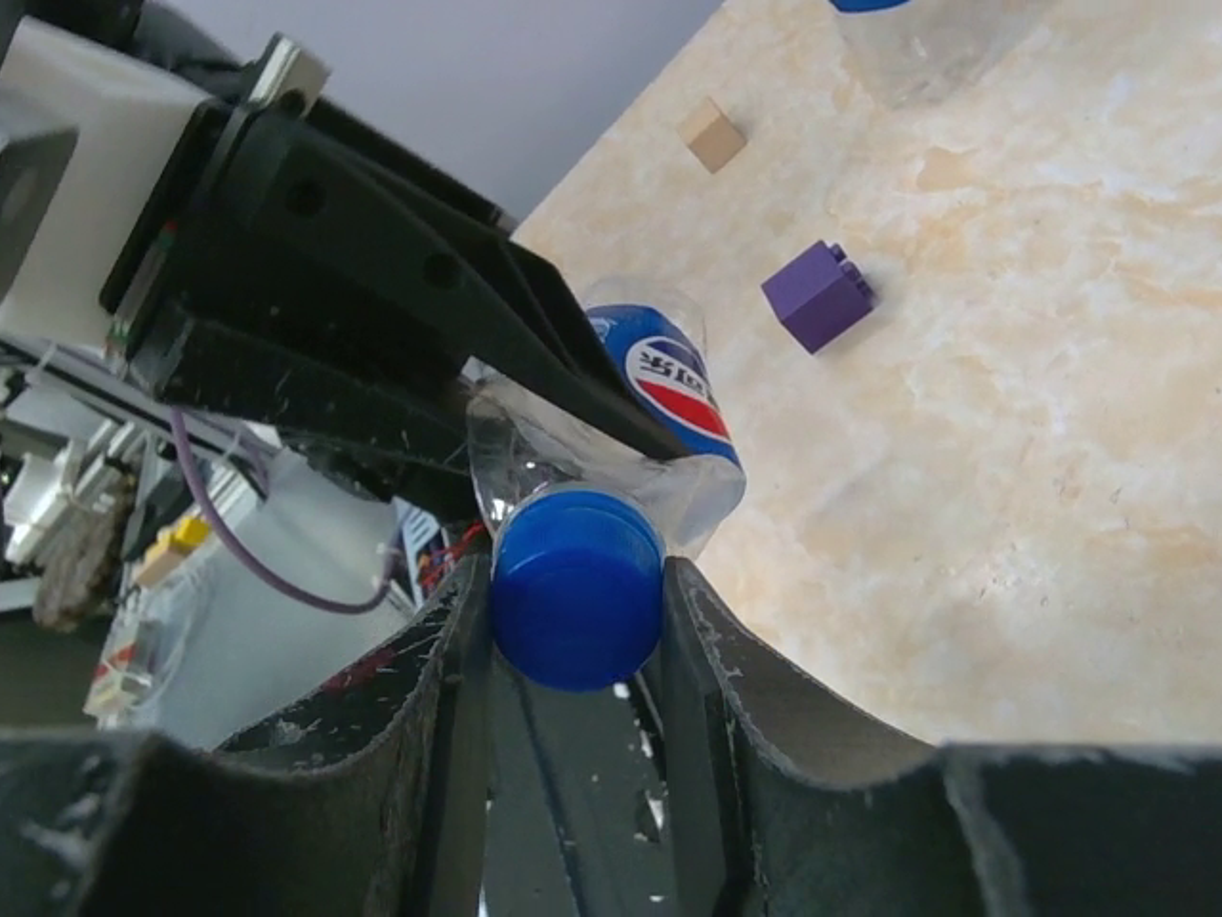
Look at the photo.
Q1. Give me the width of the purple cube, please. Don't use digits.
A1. four centimetres

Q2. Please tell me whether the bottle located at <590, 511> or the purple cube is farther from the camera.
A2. the purple cube

